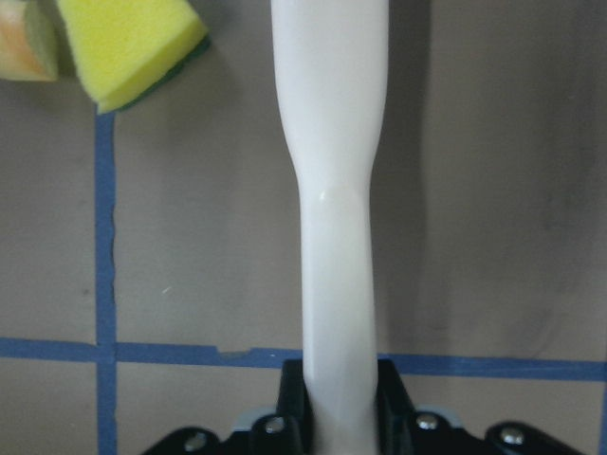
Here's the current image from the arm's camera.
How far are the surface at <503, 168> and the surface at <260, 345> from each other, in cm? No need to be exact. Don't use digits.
Fourteen centimetres.
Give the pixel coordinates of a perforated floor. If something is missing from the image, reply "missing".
missing
